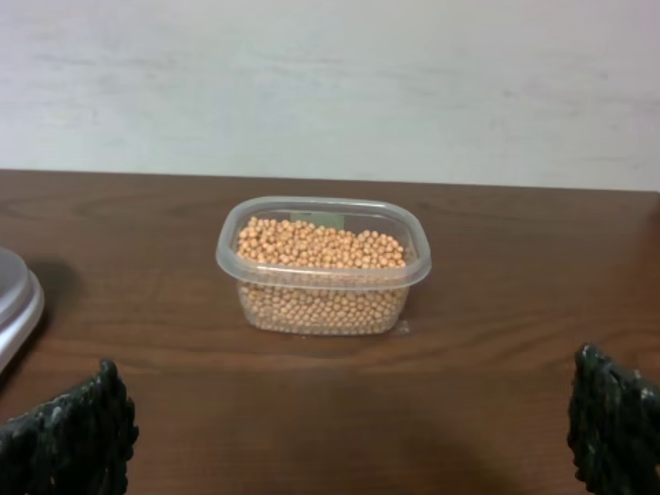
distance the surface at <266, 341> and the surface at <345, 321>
Just about 64mm.
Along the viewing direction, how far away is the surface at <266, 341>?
Depth: 345mm.
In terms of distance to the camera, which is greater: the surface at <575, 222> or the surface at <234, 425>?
The surface at <575, 222> is deeper.
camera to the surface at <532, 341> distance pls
I'd say 363mm.
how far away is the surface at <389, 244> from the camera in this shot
Somewhere near 377mm.
